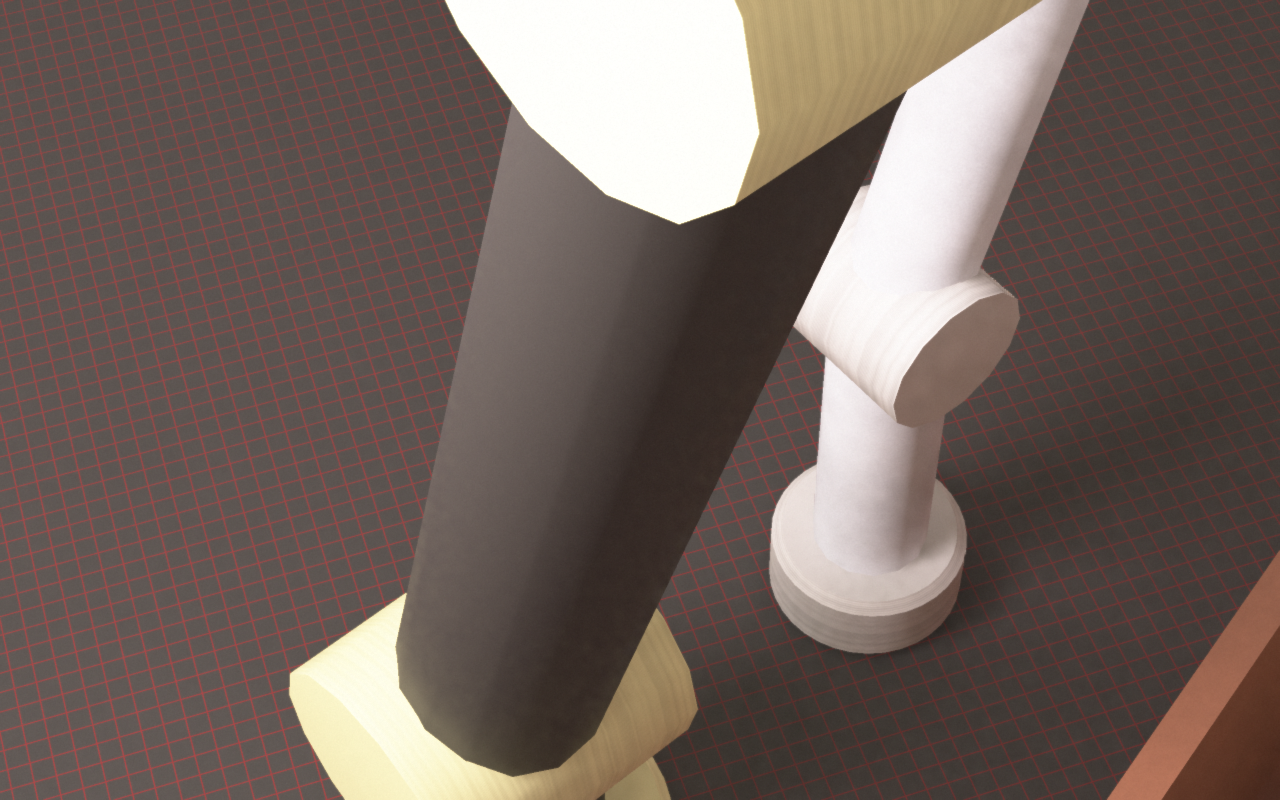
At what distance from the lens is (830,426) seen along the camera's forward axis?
2.866ft

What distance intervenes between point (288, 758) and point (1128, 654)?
0.322m

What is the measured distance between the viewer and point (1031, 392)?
102.3 cm

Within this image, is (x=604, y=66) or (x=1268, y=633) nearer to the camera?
(x=604, y=66)

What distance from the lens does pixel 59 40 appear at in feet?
3.778

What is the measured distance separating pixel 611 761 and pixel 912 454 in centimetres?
16.8

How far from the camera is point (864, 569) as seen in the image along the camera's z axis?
0.926m

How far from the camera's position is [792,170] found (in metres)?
0.426

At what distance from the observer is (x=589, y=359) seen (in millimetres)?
495

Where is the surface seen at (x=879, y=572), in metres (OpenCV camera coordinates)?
(0.090, 0.065, 0.928)

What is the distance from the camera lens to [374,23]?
3.792ft

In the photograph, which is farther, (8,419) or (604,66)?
(8,419)

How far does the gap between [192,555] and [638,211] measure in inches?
22.66

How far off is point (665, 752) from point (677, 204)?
563 millimetres

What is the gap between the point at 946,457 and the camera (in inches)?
39.51

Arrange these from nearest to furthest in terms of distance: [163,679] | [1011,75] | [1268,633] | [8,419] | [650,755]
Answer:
[1268,633], [1011,75], [650,755], [163,679], [8,419]

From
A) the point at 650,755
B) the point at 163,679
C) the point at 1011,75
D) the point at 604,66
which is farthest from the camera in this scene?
the point at 163,679

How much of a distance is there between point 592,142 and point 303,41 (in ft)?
2.549

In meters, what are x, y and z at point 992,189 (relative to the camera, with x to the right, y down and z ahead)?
(0.111, -0.066, 0.776)

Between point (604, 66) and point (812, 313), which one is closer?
point (604, 66)

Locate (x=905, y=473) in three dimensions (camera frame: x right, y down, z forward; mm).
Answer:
(94, 26, 878)

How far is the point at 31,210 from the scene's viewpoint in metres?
1.089

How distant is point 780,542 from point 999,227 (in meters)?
0.215
